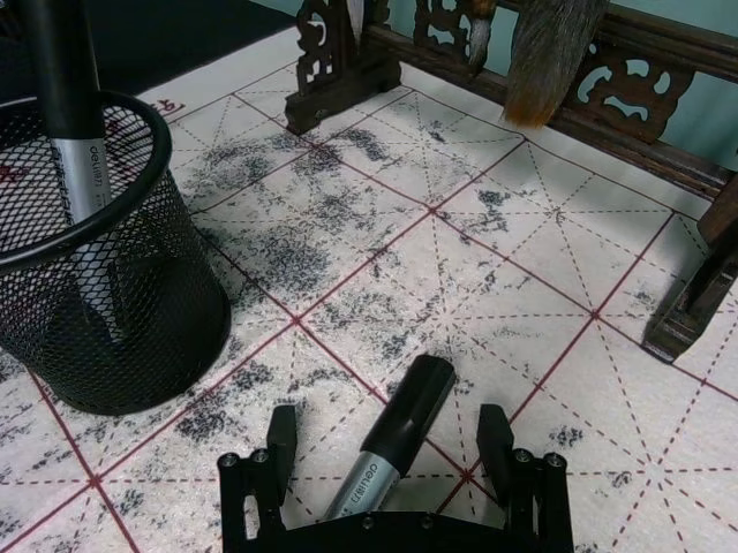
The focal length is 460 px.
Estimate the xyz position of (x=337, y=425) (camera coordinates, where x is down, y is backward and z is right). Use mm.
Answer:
(60, -183, -12)

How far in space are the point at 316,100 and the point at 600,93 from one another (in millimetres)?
177

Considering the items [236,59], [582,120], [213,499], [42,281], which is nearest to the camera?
[42,281]

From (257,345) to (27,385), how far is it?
0.099 m

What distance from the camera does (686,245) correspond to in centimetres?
24.1

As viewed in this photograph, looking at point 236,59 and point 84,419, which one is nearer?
point 84,419

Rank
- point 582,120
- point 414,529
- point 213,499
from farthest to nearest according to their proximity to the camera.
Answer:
point 582,120
point 213,499
point 414,529

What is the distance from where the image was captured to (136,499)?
0.166 meters

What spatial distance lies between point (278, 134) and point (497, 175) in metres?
0.150

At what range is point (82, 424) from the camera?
183 mm

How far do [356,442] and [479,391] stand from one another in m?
0.055

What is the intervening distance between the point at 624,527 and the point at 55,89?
0.784ft

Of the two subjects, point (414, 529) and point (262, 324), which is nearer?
point (414, 529)

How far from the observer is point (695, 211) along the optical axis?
25.8 cm

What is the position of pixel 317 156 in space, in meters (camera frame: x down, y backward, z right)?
(-0.079, -0.296, -0.032)

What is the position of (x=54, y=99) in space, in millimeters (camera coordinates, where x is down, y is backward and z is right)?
(-56, -142, -98)

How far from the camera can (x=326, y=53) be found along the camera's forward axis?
11.59 inches

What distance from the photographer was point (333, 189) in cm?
27.4

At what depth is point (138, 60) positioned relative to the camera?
386mm

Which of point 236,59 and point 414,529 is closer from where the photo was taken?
point 414,529

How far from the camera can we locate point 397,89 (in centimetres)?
34.8

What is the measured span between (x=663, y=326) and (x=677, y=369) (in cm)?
2.1

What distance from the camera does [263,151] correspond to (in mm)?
301
